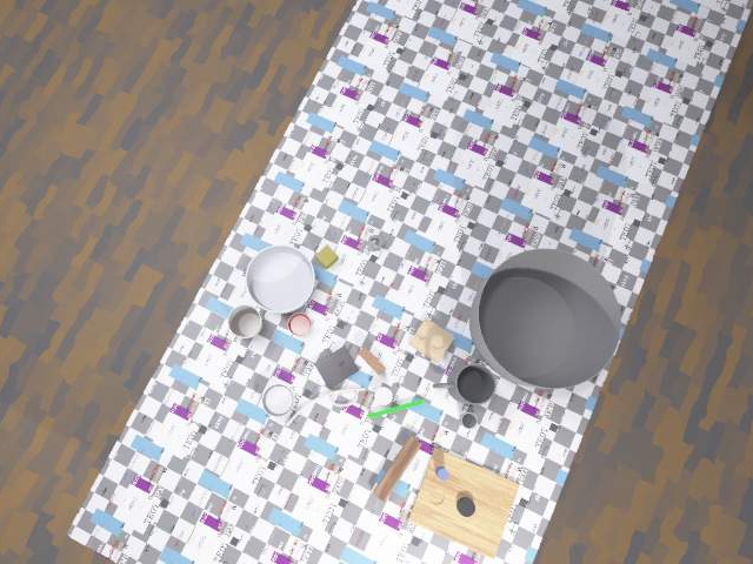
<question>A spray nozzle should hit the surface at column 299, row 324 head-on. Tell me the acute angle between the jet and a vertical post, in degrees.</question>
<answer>1 degree</answer>
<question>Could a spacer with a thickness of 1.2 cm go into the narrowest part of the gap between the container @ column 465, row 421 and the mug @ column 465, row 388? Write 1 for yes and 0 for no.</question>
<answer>1</answer>
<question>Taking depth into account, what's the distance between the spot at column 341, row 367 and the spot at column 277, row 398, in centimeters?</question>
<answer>15.0 cm</answer>
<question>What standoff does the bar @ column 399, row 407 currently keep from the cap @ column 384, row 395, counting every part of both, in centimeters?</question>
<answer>0.9 cm</answer>
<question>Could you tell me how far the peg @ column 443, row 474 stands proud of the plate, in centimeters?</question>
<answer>3.4 cm</answer>
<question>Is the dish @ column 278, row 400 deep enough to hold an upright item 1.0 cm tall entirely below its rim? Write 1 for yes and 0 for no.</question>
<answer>1</answer>
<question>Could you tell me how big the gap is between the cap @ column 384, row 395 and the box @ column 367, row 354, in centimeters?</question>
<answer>2.5 cm</answer>
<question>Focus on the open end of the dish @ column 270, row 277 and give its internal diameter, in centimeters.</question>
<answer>14.1 cm</answer>
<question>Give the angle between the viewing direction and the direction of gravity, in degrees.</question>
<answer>11 degrees</answer>
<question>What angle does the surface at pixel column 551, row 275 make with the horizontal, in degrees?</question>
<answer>77 degrees</answer>
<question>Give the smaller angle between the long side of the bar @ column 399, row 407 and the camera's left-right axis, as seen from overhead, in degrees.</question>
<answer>16 degrees</answer>
